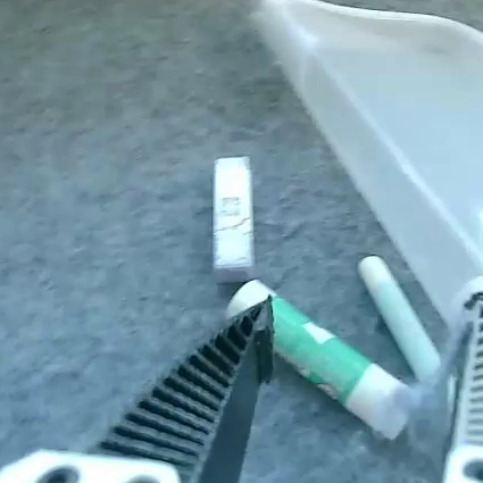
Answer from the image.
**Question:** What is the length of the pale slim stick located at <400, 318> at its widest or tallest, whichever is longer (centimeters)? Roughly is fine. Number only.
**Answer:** 6

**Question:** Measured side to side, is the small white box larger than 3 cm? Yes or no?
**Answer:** No.

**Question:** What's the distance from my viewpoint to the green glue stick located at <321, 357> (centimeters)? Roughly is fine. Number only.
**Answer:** 20

